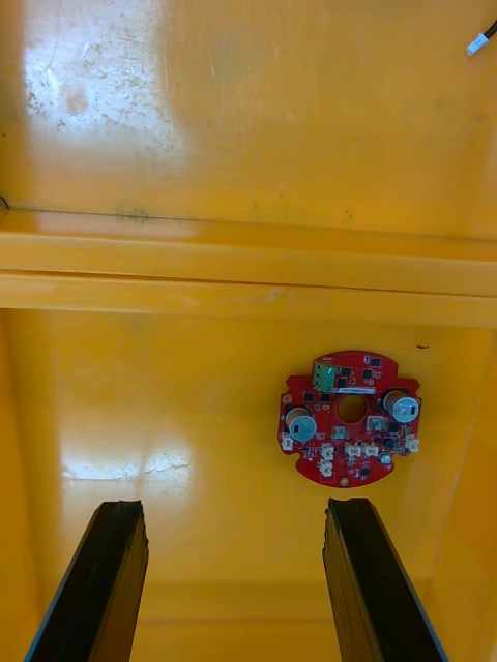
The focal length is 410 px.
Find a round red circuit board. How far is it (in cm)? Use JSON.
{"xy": [349, 428], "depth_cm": 25.7}
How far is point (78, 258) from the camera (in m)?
0.165
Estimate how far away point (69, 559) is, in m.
0.295
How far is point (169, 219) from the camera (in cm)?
22.4
